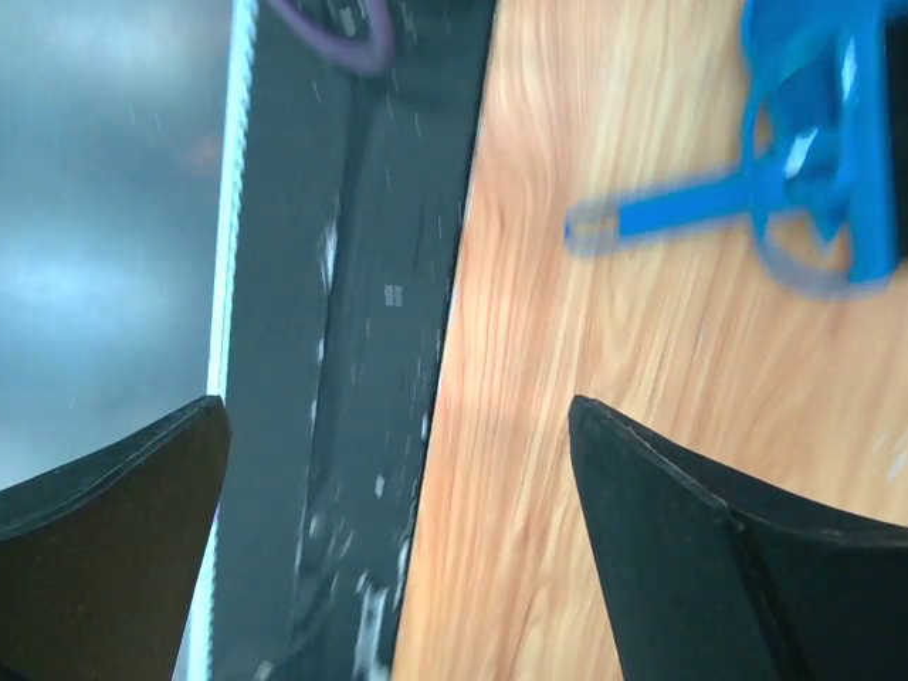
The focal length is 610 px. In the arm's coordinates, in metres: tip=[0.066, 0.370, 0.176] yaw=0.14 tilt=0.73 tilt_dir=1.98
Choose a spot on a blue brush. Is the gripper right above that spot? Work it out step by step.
Blue brush: pixel (877, 88)
Where the gripper would land: (467, 316)
Offset right in the picture ≈ 0.160 m
Offset up in the picture ≈ 0.096 m
Picture right, in the arm's axes = (cos(yaw), sin(yaw)) = (cos(0.14), sin(0.14)) = (0.990, 0.140)
Picture up, in the arm's axes = (-sin(yaw), cos(yaw)) = (-0.140, 0.990)
Move = offset right × picture right + offset up × picture up = 0.160 × (0.990, 0.140) + 0.096 × (-0.140, 0.990) = (0.145, 0.117) m
New position = tip + move = (0.066, 0.370) + (0.145, 0.117) = (0.211, 0.487) m
Distance to move = √(0.145² + 0.117²) = 0.186 m
Lined up (within 0.02 m)? 0.186 ≥ 0.02, so no
